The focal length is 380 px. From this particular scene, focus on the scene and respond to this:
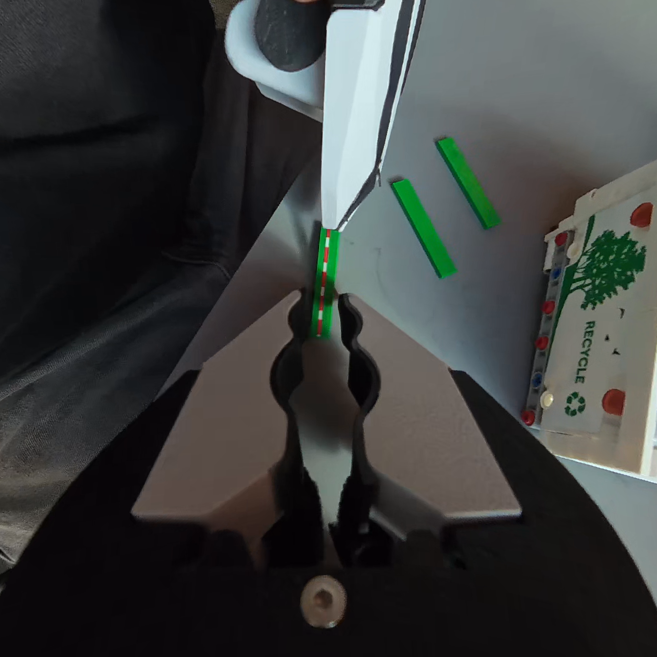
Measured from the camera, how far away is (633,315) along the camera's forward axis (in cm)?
12.5

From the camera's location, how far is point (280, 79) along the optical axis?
0.134 m

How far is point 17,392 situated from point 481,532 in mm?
301

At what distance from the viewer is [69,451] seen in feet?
0.861

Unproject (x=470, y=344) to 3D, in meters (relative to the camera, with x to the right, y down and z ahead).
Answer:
(0.061, 0.007, 0.165)

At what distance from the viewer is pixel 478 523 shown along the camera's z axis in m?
0.062

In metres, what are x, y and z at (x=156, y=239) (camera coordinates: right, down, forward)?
(-0.113, -0.058, 0.255)

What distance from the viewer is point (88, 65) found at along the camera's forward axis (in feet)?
0.581

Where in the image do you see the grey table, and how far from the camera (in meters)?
(541, 43), 0.219 meters

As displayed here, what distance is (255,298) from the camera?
0.152m

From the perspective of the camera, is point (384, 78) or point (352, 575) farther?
point (384, 78)

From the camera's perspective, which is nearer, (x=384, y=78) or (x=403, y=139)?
(x=384, y=78)

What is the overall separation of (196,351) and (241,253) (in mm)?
191

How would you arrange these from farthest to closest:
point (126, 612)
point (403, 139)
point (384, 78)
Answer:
point (403, 139) > point (384, 78) > point (126, 612)

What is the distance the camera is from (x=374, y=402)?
0.282ft

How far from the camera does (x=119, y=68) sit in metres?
0.194

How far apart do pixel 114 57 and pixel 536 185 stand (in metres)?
0.217

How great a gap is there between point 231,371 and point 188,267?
230mm
